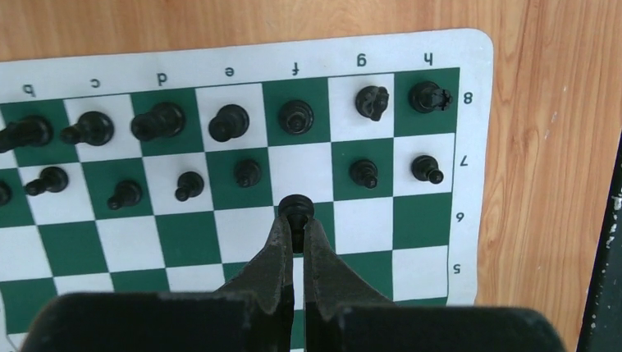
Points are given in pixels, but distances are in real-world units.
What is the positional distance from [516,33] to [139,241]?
0.835ft

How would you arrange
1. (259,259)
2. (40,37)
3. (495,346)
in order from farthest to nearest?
(40,37) → (259,259) → (495,346)

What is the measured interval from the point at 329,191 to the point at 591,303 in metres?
0.21

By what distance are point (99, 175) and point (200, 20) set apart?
0.355 ft

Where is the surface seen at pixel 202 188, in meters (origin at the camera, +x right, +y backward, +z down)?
(-0.065, -0.209, 0.007)

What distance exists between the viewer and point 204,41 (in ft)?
0.63

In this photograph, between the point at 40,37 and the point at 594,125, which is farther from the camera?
the point at 594,125

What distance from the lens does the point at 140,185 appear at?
211mm

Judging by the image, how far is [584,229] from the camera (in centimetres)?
23.6

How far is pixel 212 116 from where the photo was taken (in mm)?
202

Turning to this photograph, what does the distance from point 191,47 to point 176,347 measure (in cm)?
19.0

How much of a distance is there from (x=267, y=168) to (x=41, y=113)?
131 mm

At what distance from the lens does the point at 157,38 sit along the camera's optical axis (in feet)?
0.62

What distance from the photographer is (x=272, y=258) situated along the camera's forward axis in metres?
0.10

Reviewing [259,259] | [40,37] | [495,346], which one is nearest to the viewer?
[495,346]

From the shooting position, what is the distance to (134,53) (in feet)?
0.62

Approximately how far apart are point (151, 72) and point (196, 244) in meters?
0.11

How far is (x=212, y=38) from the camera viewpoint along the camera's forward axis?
0.629 ft

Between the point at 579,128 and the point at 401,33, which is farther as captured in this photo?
the point at 579,128

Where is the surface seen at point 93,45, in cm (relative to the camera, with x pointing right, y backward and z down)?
(-11.8, -18.9, -7.1)

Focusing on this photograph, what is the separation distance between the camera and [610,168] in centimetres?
22.6

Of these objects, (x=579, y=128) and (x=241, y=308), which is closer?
(x=241, y=308)

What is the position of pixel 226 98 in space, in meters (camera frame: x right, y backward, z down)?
(-0.048, -0.200, -0.044)
